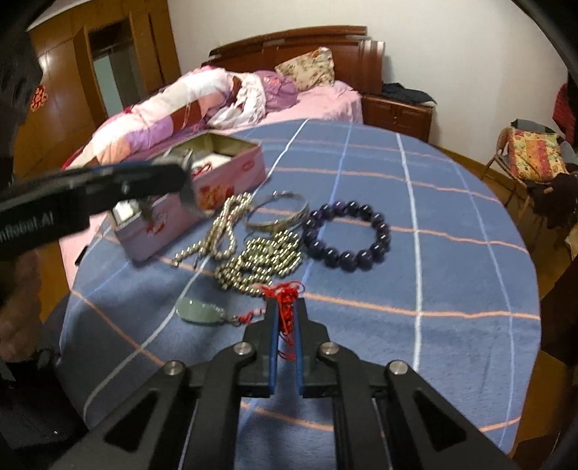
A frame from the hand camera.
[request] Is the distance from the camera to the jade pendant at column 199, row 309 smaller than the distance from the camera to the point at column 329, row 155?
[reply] yes
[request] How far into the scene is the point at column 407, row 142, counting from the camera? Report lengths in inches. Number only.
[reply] 13.2
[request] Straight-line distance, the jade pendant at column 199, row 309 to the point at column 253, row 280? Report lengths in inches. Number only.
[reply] 1.9
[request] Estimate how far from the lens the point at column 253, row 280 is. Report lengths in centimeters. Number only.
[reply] 17.4
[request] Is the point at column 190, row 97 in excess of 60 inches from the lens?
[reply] no
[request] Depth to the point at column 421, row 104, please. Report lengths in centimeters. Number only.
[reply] 122.1
